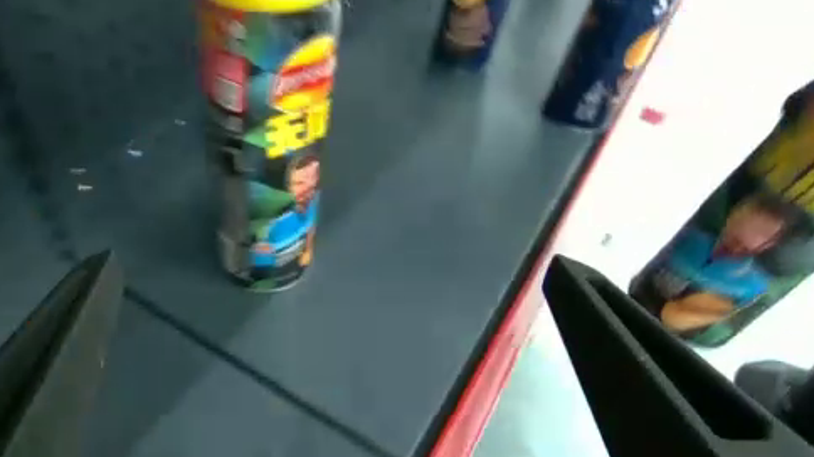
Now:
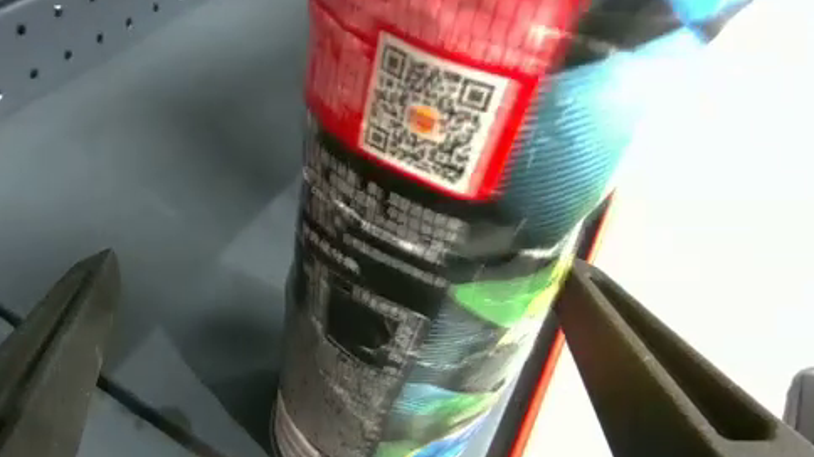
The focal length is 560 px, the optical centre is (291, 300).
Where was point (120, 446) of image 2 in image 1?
[239, 393]
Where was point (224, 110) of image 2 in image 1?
hidden
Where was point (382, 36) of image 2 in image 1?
moved
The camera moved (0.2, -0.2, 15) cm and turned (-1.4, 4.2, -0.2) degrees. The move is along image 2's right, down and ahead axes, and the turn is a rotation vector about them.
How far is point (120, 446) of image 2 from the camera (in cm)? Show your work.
Same point in image 1: (239, 393)
Lens distortion: small
Without the rotation = (239, 393) rotated by (1.4, -4.2, 0.2) degrees = (197, 380)
Parallax in x = 197 - 120 = 77 px
Pixels from centre = 197 - 291 = -94 px
Depth = (focal length × move right - pixels from centre × move ahead) / parallax = (560 × 0.2 - (-94) × 15) / 77 = (112 - (-1410)) / 77 = 1522 / 77 = 19.8 cm
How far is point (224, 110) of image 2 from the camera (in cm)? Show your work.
Same point in image 1: hidden, so can't triangulate
Estimated depth ≈ 32.8 cm
